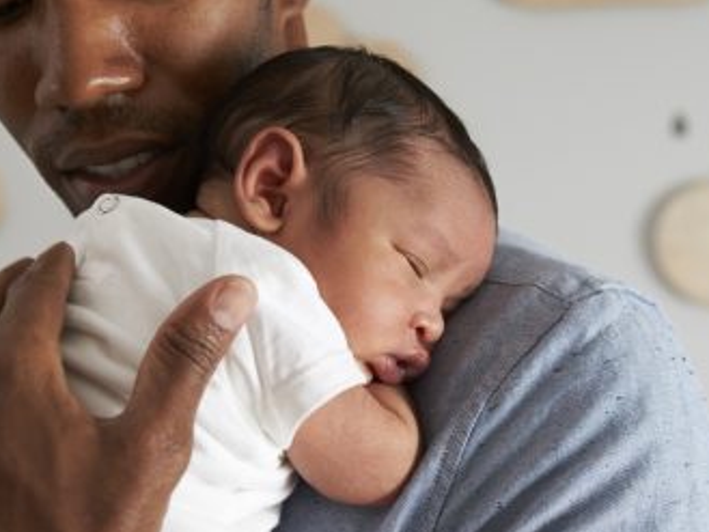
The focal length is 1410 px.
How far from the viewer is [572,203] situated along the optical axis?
2.17m

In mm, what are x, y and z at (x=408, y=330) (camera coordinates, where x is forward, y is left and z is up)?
(799, -31, -37)

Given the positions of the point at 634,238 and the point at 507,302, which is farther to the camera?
the point at 634,238

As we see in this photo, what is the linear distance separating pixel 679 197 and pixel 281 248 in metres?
1.44

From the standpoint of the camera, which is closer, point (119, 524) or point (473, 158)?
point (119, 524)

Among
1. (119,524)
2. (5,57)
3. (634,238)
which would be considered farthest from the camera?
(634,238)

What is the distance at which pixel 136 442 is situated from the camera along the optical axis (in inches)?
26.9

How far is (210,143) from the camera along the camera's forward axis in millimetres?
882

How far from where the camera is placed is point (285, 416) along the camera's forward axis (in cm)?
73

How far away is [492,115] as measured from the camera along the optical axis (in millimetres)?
2187

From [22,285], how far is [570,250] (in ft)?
4.90

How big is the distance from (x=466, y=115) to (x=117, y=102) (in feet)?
4.31

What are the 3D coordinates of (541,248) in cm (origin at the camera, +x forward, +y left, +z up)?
(92, -12, 1)

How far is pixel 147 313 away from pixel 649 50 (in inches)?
60.2

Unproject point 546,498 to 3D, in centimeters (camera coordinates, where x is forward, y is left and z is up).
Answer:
(71, -10, -12)

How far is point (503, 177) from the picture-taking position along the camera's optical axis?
2197 mm

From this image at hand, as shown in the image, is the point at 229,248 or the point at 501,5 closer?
the point at 229,248

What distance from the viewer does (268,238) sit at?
0.84 metres

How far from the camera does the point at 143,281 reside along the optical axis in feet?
2.51

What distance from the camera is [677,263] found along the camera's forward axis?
2132mm

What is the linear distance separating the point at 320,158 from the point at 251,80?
3.1 inches

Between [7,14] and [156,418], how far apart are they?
40cm

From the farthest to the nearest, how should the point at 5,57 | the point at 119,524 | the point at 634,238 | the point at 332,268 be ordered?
the point at 634,238 → the point at 5,57 → the point at 332,268 → the point at 119,524
